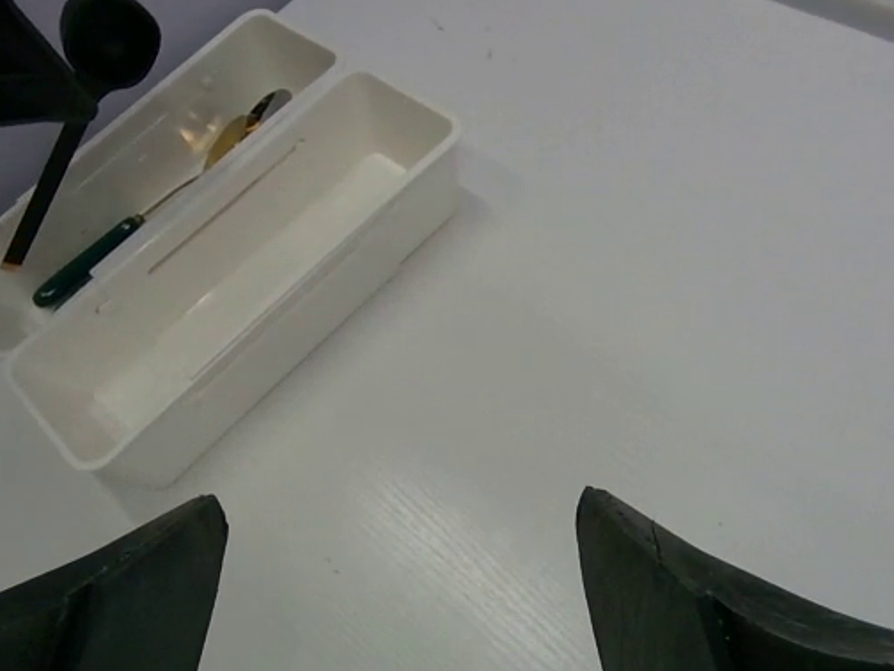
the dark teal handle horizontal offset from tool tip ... 23 cm to the left
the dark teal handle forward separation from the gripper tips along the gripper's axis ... 28 cm
